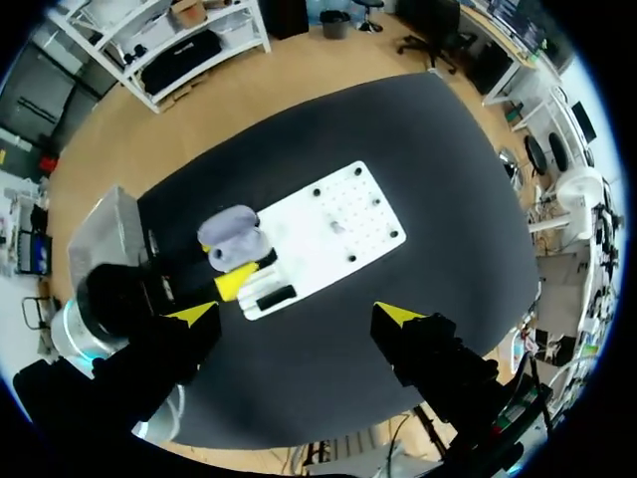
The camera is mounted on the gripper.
For the log: distance between the spot at 333,337 and the spot at 258,210? Use cm. Leave out the unit.
Answer:
25.1
What distance separates the spot at 355,135 from the camera? Use cm. Leave out the unit.
Answer:
35.9
Which has the lower depth value, the spot at 207,309 or the spot at 258,210?
Answer:
spot at 207,309
In this picture, how far from the camera is the spot at 252,351? Use cm. Leave out the unit.
Answer:
32.5
What's the depth of the spot at 355,74 in this frame? Use cm. Leave out the unit.
Answer:
120.6
